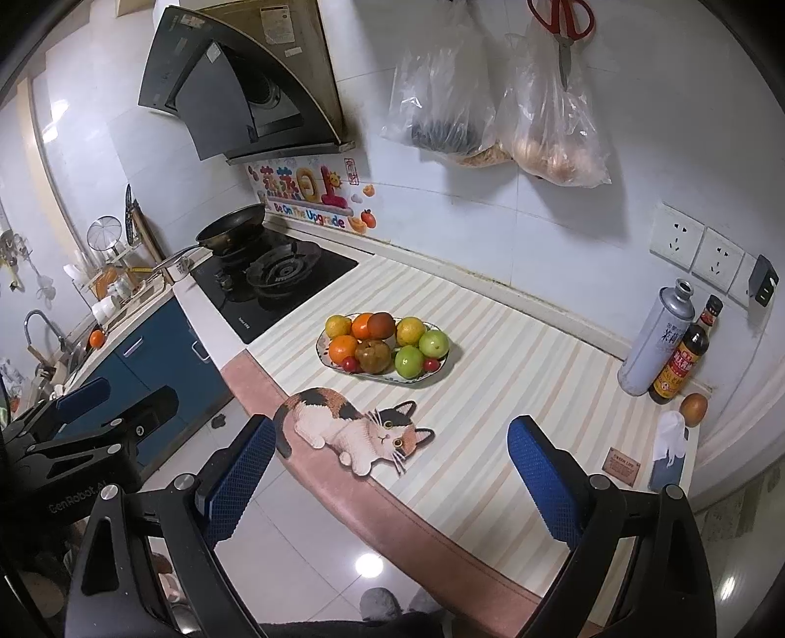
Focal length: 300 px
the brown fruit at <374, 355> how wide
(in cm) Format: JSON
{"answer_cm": 6.1}
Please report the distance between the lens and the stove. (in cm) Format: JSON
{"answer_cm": 81.3}
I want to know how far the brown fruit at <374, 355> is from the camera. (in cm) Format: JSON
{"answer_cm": 54.8}
